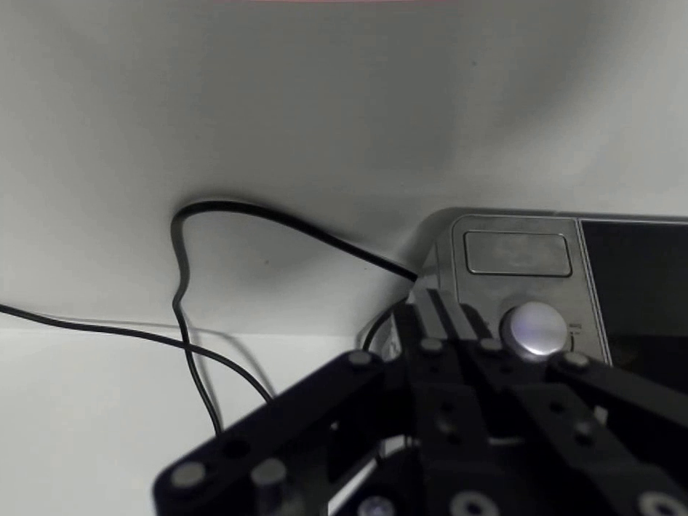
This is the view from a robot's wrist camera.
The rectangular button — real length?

5.9 centimeters

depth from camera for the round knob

25.5 centimeters

